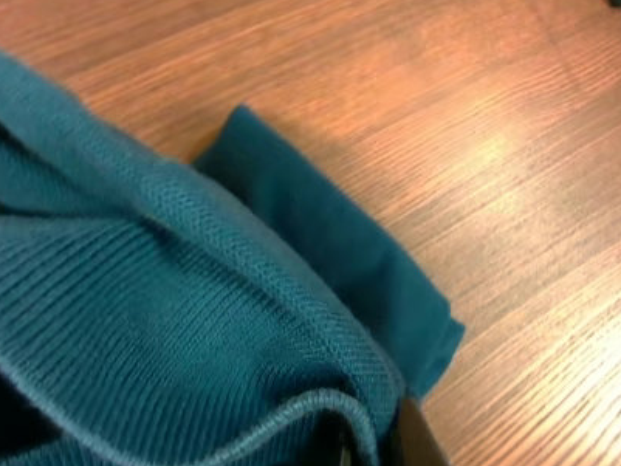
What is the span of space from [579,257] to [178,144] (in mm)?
253

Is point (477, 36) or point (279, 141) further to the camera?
point (477, 36)

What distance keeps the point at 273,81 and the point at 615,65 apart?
0.25 meters

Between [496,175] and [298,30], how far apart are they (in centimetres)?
14.9

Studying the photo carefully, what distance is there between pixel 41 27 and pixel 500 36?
0.27m

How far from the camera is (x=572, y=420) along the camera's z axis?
0.938ft

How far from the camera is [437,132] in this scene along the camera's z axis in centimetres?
30.4

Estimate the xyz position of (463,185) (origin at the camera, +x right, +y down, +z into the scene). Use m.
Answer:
(0.095, -0.030, 0.301)

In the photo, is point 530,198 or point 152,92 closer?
point 152,92

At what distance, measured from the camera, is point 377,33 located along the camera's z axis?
309 mm

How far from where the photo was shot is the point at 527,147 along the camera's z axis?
31.3 centimetres

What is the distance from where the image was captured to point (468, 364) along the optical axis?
0.28m

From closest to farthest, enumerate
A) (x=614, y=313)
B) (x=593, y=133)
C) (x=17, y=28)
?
(x=17, y=28) → (x=614, y=313) → (x=593, y=133)

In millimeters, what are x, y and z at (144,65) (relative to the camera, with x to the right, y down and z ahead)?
(-87, -89, 282)

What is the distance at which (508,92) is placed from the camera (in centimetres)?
31.9

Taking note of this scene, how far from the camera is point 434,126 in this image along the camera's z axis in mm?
305

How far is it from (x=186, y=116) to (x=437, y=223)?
15.2 centimetres

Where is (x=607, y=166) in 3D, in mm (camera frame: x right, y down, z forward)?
(204, -46, 322)

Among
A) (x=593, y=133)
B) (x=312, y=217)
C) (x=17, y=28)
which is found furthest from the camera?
(x=593, y=133)

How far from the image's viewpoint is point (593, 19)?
13.47 inches

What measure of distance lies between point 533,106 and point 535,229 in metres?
0.09

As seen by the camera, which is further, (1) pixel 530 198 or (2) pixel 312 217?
(1) pixel 530 198

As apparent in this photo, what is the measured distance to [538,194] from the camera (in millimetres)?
309
